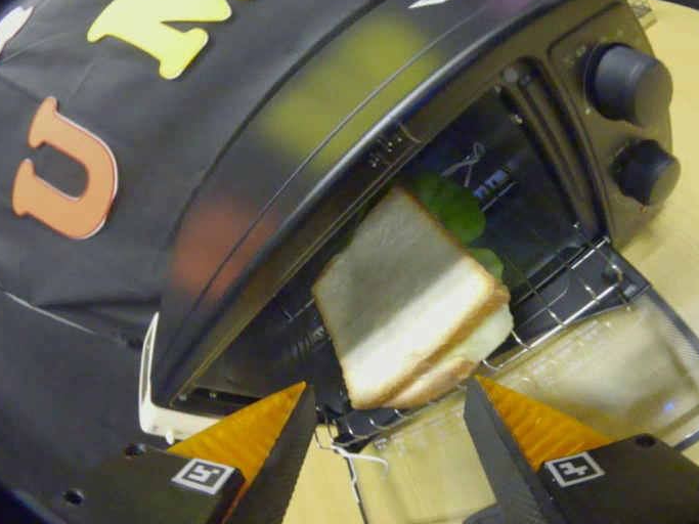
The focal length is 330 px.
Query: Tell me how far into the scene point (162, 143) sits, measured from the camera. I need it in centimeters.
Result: Approx. 50.2 centimeters
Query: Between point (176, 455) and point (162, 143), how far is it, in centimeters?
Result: Approx. 61.3 centimeters
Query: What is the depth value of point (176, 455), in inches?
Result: Approx. 2.7 inches
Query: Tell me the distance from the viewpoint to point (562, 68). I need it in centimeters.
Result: Approx. 6.6 centimeters
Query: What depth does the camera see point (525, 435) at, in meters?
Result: Approx. 0.082 meters
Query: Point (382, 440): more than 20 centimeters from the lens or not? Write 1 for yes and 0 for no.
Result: 1
